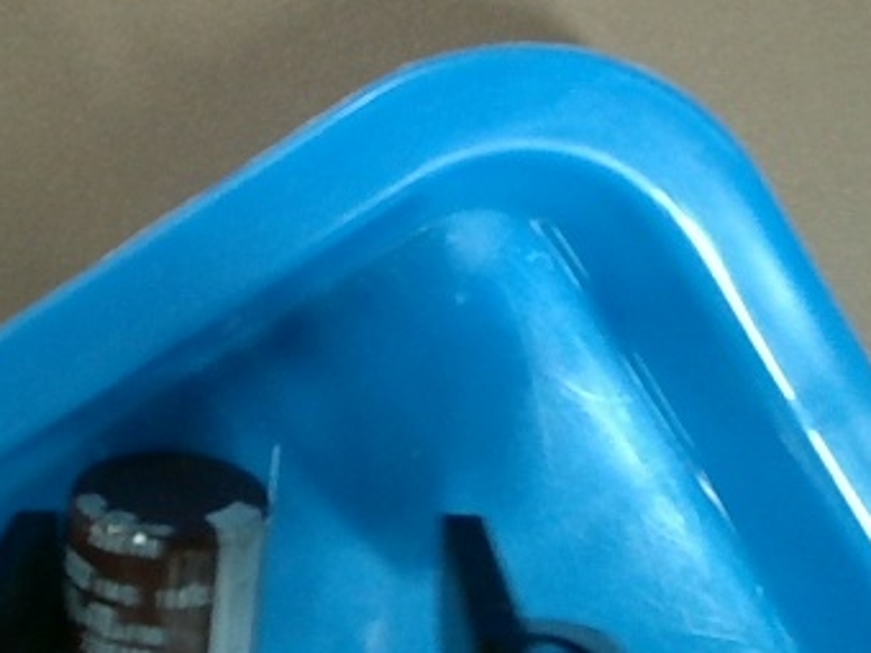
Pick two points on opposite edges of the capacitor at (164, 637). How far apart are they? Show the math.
Real size ≈ 2.6 cm
Endpoints: (73, 629), (254, 646)
Size in pixels = √((254 − 73)² + (646 − 629)²) = 182 px
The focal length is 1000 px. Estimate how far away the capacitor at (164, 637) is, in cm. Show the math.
Depth = focal length × real size / size in pixels = 1000 × 2.6 / 182 = 14.3 cm
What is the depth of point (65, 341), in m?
0.124
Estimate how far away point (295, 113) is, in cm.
15.2
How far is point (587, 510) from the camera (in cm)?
15.9
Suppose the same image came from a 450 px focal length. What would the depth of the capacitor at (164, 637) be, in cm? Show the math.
Depth = focal length × real size / size in pixels = 450 × 2.6 / 182 = 6.4 cm
